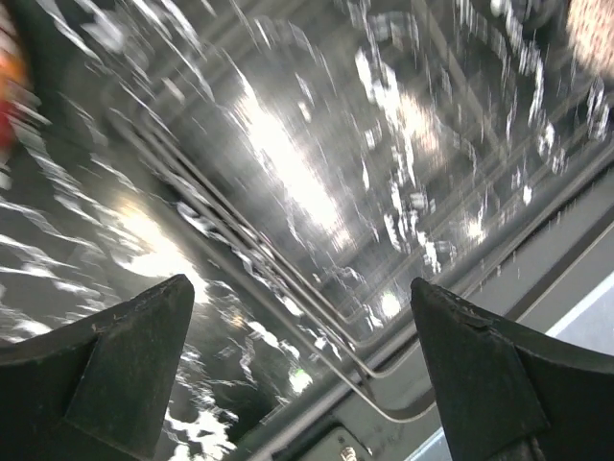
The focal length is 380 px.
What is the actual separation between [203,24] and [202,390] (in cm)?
27.6

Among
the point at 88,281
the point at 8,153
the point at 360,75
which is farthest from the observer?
the point at 360,75

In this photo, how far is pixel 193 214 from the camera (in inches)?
10.66

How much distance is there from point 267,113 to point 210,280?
0.433 feet

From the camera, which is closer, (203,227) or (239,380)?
(203,227)

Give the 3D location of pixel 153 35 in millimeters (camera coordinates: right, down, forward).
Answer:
(-98, -126, 234)

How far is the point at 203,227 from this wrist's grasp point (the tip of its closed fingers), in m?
0.15

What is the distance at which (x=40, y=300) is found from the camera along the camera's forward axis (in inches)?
9.99

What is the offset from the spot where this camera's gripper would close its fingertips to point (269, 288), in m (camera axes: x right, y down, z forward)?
(-0.030, 0.025, 0.155)

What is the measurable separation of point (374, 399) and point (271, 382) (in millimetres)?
110

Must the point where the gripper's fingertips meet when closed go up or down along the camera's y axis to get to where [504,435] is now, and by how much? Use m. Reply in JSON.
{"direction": "down", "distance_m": 0.025}

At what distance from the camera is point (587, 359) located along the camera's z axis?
0.07 m

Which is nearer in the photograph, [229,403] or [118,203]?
[118,203]

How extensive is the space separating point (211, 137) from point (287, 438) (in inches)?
11.12

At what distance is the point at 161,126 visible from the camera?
0.25 meters

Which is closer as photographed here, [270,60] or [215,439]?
[270,60]

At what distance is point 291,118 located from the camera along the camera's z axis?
0.900ft

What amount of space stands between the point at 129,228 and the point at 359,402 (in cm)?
26.6

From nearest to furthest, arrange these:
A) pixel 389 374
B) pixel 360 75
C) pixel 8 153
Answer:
pixel 8 153 < pixel 360 75 < pixel 389 374

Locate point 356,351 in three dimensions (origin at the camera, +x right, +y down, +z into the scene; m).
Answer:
(0.045, 0.109, 0.350)

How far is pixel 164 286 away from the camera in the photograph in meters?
0.12

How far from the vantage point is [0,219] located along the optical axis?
235 mm

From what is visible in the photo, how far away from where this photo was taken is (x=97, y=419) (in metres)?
0.08

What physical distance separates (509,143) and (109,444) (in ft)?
1.21

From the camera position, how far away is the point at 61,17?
0.715 ft

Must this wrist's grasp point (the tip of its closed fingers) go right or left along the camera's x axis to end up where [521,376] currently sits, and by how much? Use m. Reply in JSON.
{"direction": "right", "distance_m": 0.045}

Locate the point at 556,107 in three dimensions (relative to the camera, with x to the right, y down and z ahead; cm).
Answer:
(23.3, -11.9, 34.7)
